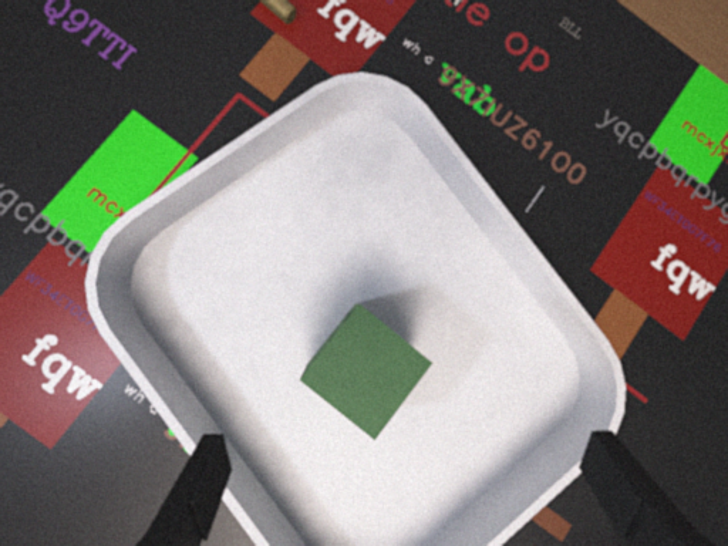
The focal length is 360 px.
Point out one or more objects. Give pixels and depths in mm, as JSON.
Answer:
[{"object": "tray", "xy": [286, 276], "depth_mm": 258}, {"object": "cube", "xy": [364, 370], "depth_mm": 203}]

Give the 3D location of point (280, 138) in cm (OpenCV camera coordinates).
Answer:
(-5.8, -9.4, 25.1)

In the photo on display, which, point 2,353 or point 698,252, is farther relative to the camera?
point 698,252

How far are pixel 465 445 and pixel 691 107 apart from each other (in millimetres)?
330

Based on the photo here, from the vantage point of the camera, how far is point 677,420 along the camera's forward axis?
0.27 metres

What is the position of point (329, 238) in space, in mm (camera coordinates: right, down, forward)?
(-25, -25, 262)

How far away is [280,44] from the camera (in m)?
0.28

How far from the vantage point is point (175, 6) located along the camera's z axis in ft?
0.89

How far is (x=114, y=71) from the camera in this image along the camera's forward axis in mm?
263

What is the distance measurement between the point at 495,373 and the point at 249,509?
18.4 cm

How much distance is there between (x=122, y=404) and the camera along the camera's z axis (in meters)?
0.24

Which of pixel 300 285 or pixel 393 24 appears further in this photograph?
pixel 393 24

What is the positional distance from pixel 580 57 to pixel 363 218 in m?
0.23

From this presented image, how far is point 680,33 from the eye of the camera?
1091 mm

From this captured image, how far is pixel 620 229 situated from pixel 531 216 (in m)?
0.07

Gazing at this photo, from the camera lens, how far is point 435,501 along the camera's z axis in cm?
25.3

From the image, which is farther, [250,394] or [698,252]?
[698,252]

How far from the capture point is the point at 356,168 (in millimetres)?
268
